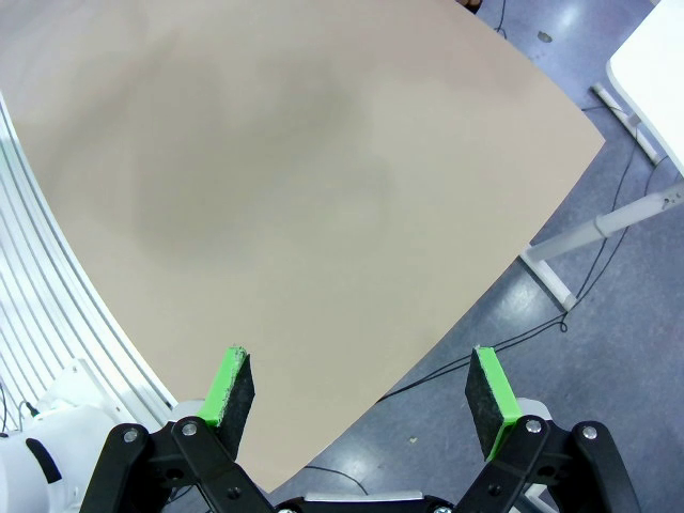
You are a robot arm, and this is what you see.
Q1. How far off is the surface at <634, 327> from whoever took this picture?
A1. Around 1.271 m

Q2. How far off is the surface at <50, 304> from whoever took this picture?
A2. Around 0.504 m

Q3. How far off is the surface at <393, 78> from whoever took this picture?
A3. Around 0.425 m

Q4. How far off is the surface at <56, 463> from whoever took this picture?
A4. Around 0.314 m

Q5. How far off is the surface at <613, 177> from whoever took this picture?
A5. Around 1.378 m

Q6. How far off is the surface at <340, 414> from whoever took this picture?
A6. Around 0.357 m

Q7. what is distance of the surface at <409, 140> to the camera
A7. Around 0.411 m

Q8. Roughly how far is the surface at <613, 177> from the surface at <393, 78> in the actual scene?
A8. Around 1.472 m

